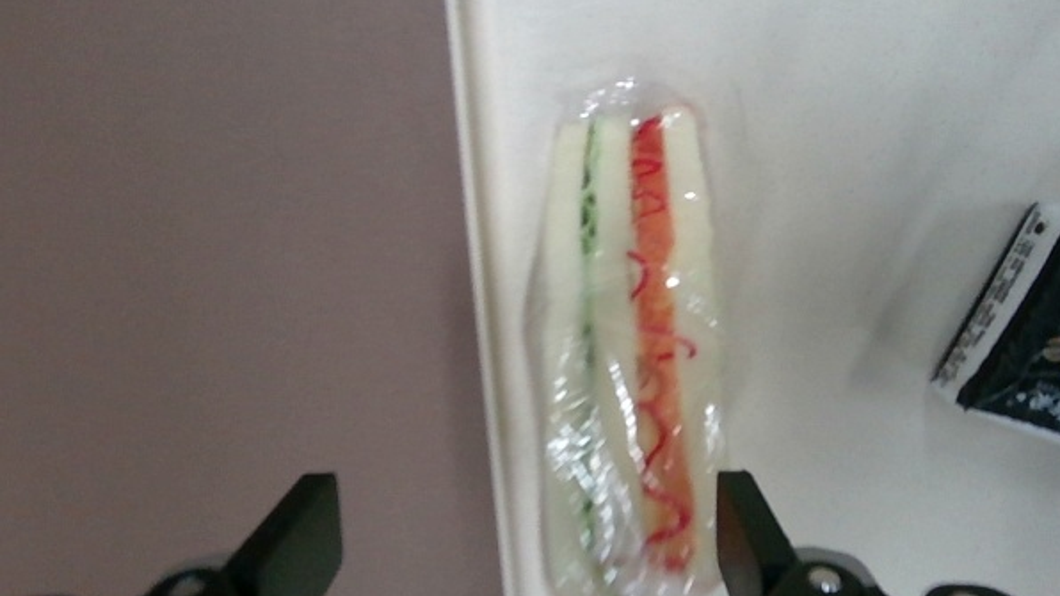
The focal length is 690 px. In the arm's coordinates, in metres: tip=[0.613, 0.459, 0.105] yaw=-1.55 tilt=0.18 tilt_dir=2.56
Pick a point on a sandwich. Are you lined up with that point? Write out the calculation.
Sandwich: pixel (635, 362)
Going straight down, the gripper lands at: (569, 352)
Gap right in the image ≈ 0.022 m
Gap up in the image ≈ -0.001 m
Image right, in the arm's axes = (cos(yaw), sin(yaw)) = (cos(-1.55), sin(-1.55)) = (0.021, -1.000)
Image up, in the arm's axes = (-sin(yaw), cos(yaw)) = (1.000, 0.021)
Move = gap right · image right + gap up · image up = 0.022 · (0.021, -1.000) + (-0.001) · (1.000, 0.021) = (-0.001, -0.022) m
Target = tip + move = (0.613, 0.459) + (-0.001, -0.022) = (0.612, 0.437) m
Length of the move = √((-0.001)² + (-0.022)²) = 0.022 m
Lined up (within 0.02 m)? 0.022 ≥ 0.02, so no
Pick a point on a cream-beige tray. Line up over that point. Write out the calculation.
Cream-beige tray: pixel (854, 32)
Going straight down, the gripper lands at: (569, 352)
Gap right in the image ≈ 0.092 m
Gap up in the image ≈ 0.097 m
Image right, in the arm's axes = (cos(yaw), sin(yaw)) = (cos(-1.55), sin(-1.55)) = (0.021, -1.000)
Image up, in the arm's axes = (-sin(yaw), cos(yaw)) = (1.000, 0.021)
Move = gap right · image right + gap up · image up = 0.092 · (0.021, -1.000) + 0.097 · (1.000, 0.021) = (0.099, -0.090) m
Target = tip + move = (0.613, 0.459) + (0.099, -0.090) = (0.712, 0.369) m
Length of the move = √(0.099² + (-0.090)²) = 0.134 m
Lined up already (within 0.02 m)? 0.134 ≥ 0.02, so no
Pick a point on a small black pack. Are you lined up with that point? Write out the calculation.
Small black pack: pixel (1041, 326)
Going straight down, the gripper lands at: (569, 352)
Gap right in the image ≈ 0.151 m
Gap up in the image ≈ 0.006 m
Image right, in the arm's axes = (cos(yaw), sin(yaw)) = (cos(-1.55), sin(-1.55)) = (0.021, -1.000)
Image up, in the arm's axes = (-sin(yaw), cos(yaw)) = (1.000, 0.021)
Move = gap right · image right + gap up · image up = 0.151 · (0.021, -1.000) + 0.006 · (1.000, 0.021) = (0.009, -0.151) m
Target = tip + move = (0.613, 0.459) + (0.009, -0.151) = (0.622, 0.308) m
Length of the move = √(0.009² + (-0.151)²) = 0.151 m
Lined up (within 0.02 m)? 0.151 ≥ 0.02, so no
